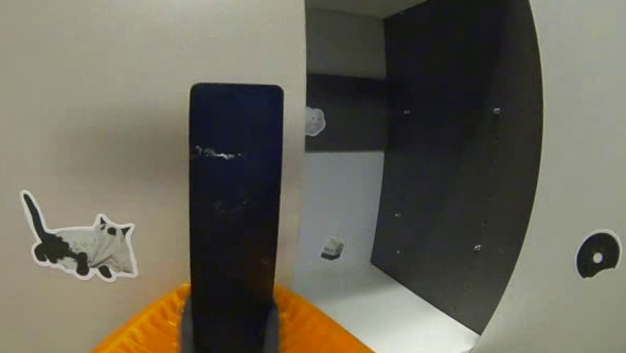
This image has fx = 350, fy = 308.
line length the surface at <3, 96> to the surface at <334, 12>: 45 cm
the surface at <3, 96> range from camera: 9 cm
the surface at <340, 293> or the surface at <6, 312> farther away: the surface at <340, 293>
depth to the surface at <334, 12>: 44 cm
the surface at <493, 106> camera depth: 30 cm
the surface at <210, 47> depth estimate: 12 cm
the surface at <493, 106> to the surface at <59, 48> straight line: 35 cm
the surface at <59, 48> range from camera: 10 cm
